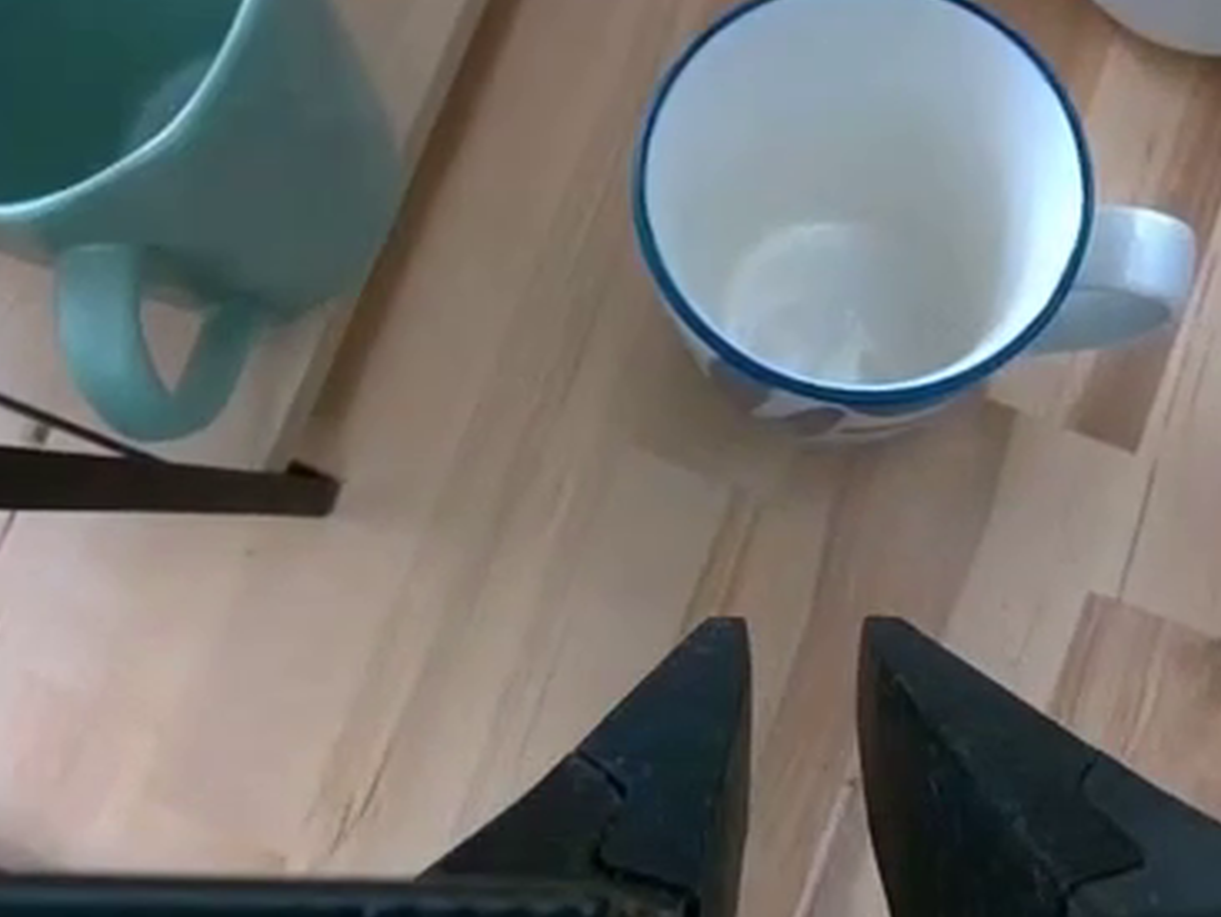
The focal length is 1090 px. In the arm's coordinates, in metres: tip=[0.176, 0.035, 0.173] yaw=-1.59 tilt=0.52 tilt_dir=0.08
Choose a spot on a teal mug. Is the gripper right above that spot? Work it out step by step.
Teal mug: at (51, 65)
Going straight down, the gripper lands at: (795, 665)
Gap right in the picture ≈ -0.158 m
Gap up in the picture ≈ 0.128 m
Picture right, in the arm's axes = (cos(yaw), sin(yaw)) = (cos(-1.59), sin(-1.59)) = (-0.019, -1.000)
Picture up, in the arm's axes = (-sin(yaw), cos(yaw)) = (1.000, -0.019)
Move = gap right · picture right + gap up · picture up = -0.158 · (-0.019, -1.000) + 0.128 · (1.000, -0.019) = (0.131, 0.156) m
New position = tip + move = (0.176, 0.035) + (0.131, 0.156) = (0.307, 0.191) m
Length of the move = √(0.131² + 0.156²) = 0.204 m
Lined up (within 0.02 m)? 0.204 ≥ 0.02, so no
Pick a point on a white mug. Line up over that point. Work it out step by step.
White mug: at (882, 248)
Going straight down, the gripper lands at: (795, 665)
Gap right in the picture ≈ 0.027 m
Gap up in the picture ≈ 0.116 m
Picture right, in the arm's axes = (cos(yaw), sin(yaw)) = (cos(-1.59), sin(-1.59)) = (-0.019, -1.000)
Picture up, in the arm's axes = (-sin(yaw), cos(yaw)) = (1.000, -0.019)
Move = gap right · picture right + gap up · picture up = 0.027 · (-0.019, -1.000) + 0.116 · (1.000, -0.019) = (0.115, -0.029) m
New position = tip + move = (0.176, 0.035) + (0.115, -0.029) = (0.291, 0.006) m
Length of the move = √(0.115² + (-0.029)²) = 0.119 m
Already lined up (within 0.02 m)? 0.119 ≥ 0.02, so no
